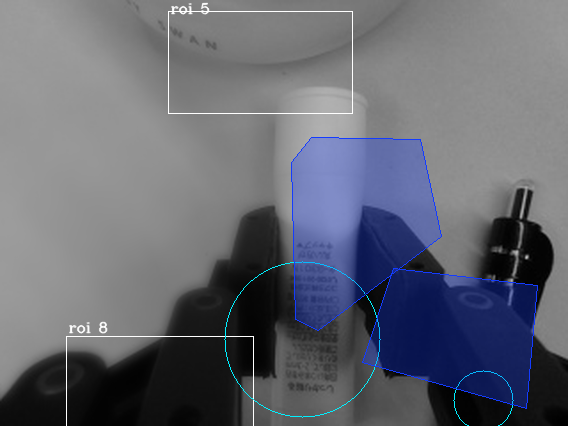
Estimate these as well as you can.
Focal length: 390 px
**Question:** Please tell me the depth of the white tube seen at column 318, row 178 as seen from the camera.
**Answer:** 3.0in

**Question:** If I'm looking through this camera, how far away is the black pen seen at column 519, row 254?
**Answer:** 3.9in

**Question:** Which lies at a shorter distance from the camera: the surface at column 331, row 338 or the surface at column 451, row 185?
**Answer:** the surface at column 331, row 338

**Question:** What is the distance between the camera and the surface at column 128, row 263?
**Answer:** 4.6in

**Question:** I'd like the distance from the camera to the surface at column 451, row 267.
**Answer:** 4.3in

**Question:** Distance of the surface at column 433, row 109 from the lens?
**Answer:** 4.5in

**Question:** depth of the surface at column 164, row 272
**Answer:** 4.6in

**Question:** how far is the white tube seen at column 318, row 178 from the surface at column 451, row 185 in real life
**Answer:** 2.1in

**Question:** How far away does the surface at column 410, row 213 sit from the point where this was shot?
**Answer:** 4.4in

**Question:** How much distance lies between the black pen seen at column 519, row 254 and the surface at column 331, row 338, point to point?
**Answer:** 2.3in

